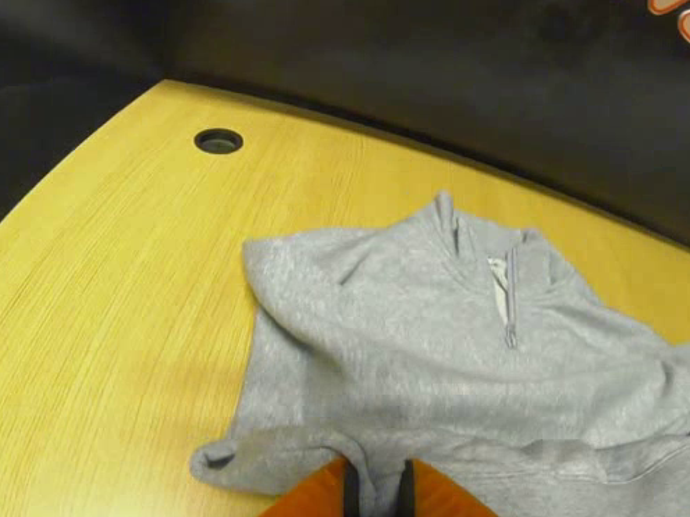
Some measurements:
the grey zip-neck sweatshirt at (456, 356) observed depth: 31.2 cm
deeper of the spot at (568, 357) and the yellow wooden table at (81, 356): the spot at (568, 357)
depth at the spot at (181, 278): 32.0 cm
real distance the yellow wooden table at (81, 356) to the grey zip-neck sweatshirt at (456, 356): 26.5 cm
